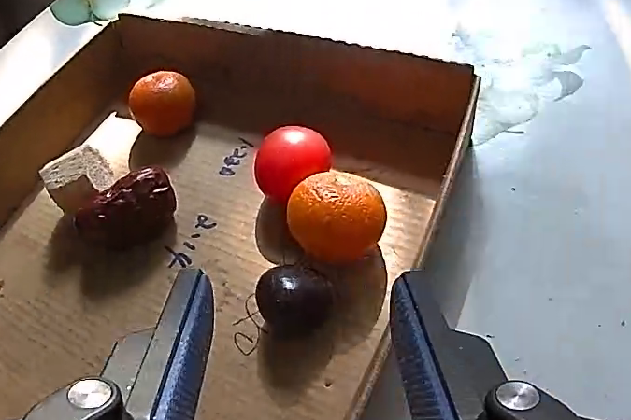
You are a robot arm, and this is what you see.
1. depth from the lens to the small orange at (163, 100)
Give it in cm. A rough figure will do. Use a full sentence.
In this image, the depth of the small orange at (163, 100) is roughly 26 centimeters.
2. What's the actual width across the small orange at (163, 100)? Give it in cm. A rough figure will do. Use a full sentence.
Width-wise, the small orange at (163, 100) comes in at 3 centimeters.
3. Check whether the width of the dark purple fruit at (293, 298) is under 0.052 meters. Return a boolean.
true
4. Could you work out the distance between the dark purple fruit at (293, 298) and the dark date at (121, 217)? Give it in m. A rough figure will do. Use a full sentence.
The straight-line distance between the dark purple fruit at (293, 298) and the dark date at (121, 217) is 0.08 meters.
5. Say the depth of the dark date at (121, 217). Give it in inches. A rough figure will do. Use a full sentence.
From the lens, the dark date at (121, 217) is about 9 inches away.
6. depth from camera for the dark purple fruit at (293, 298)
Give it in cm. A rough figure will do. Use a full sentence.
Measured from the camera, the dark purple fruit at (293, 298) is 18 centimeters away.
